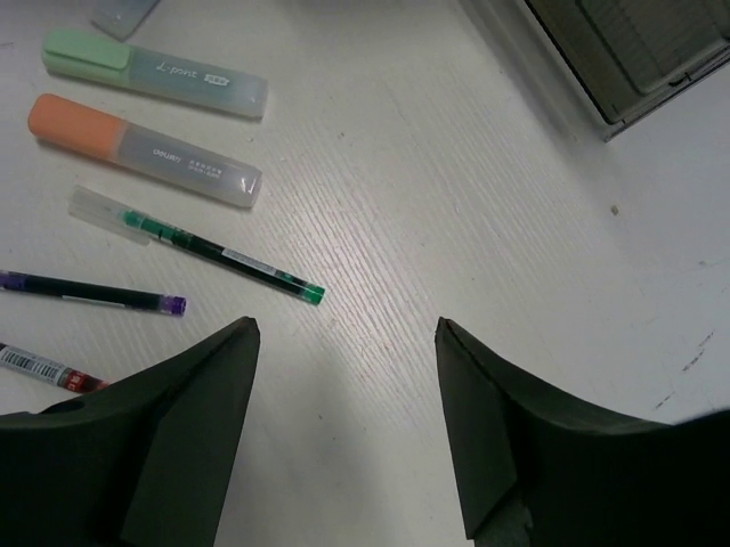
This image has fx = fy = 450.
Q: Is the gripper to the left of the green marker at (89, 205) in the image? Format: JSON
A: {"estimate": false}
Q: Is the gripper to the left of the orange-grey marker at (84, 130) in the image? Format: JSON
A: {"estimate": false}
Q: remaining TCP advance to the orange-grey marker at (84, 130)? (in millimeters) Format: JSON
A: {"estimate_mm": 121}
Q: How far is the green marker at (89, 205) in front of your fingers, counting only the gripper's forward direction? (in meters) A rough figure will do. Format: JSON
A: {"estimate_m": 0.09}
